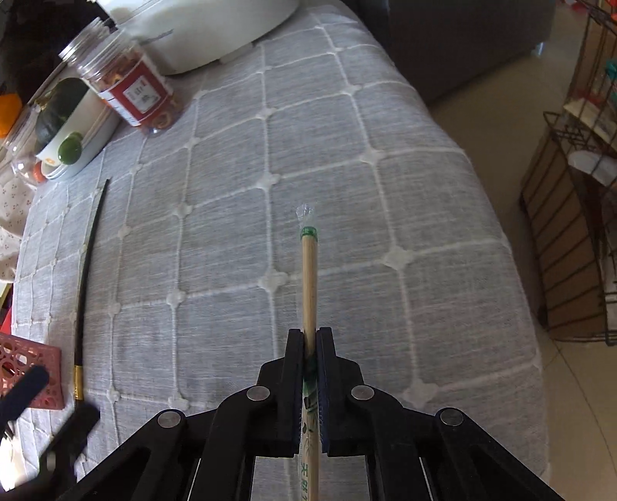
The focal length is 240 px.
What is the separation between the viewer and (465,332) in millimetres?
124

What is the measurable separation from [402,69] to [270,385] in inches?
19.79

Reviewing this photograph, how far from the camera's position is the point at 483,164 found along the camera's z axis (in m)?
0.471

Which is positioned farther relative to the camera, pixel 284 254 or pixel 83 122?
pixel 83 122

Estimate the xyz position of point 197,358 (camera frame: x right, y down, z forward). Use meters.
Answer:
(-0.070, 0.062, 0.159)

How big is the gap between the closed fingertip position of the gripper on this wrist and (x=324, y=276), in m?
0.039

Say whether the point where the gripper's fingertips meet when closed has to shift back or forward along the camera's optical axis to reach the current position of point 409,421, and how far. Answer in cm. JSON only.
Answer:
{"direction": "back", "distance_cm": 5.9}

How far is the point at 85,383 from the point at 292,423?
234 mm

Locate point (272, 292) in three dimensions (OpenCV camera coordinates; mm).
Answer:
(-21, 19, 161)

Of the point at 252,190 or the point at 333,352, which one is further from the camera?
the point at 252,190

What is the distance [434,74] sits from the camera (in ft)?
1.426

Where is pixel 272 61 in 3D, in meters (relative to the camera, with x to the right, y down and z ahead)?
(-0.038, -0.202, 0.237)

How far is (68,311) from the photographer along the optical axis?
0.686 feet

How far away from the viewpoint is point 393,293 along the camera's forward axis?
142 millimetres

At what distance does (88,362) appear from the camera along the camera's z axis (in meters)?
0.183

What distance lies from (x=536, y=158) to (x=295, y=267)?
424 mm

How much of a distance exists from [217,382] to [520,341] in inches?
6.72

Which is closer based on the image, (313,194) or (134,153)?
(313,194)

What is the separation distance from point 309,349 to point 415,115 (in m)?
0.170

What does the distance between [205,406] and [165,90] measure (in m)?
0.281

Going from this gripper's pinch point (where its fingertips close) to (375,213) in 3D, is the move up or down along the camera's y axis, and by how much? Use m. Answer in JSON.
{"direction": "up", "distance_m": 0.063}

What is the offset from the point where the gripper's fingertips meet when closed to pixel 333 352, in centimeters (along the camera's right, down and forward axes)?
(0.8, -0.3, -3.1)

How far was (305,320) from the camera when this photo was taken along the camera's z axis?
120 mm

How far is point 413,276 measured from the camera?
141 millimetres

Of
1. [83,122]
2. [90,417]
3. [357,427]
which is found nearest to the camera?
[357,427]

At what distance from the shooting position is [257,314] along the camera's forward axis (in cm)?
15.9

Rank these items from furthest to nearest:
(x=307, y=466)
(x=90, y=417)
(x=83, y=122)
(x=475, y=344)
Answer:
(x=83, y=122) > (x=90, y=417) > (x=475, y=344) > (x=307, y=466)
